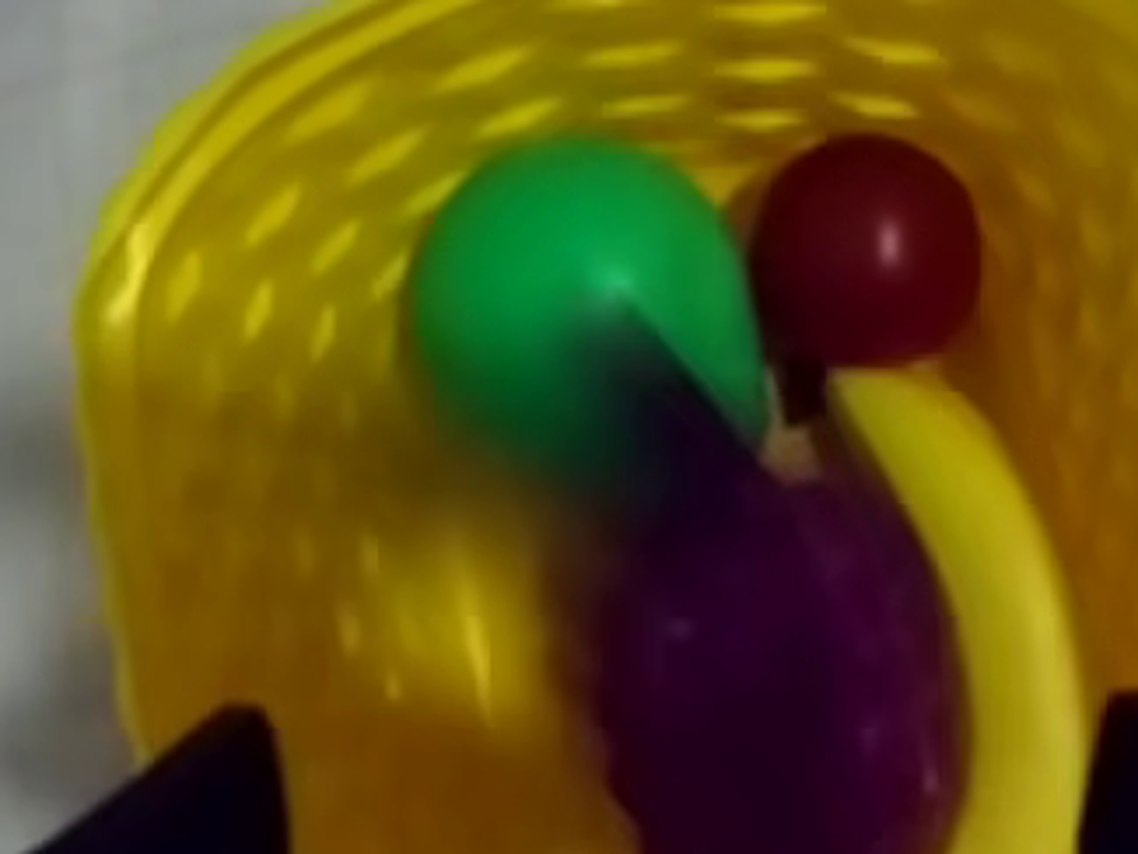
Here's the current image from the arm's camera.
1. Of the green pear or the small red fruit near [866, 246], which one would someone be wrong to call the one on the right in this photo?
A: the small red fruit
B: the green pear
B
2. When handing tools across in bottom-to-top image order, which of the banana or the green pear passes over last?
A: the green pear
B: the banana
A
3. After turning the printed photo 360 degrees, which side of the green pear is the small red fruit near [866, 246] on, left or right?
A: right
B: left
A
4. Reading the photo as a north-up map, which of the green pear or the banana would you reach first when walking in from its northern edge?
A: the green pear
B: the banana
A
